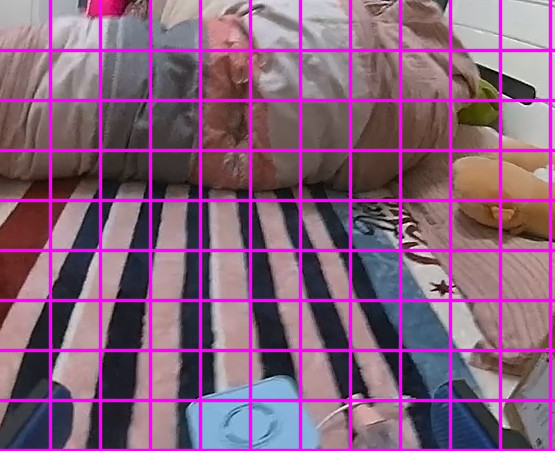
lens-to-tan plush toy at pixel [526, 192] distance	21.0 inches
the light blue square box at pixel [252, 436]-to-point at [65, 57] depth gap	10.3 inches
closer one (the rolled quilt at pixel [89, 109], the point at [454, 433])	the point at [454, 433]
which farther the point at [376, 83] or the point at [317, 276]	the point at [376, 83]
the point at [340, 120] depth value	23.9 inches
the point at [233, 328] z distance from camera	15.8 inches
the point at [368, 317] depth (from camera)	18.0 inches
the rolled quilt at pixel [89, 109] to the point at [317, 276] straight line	14.7 inches
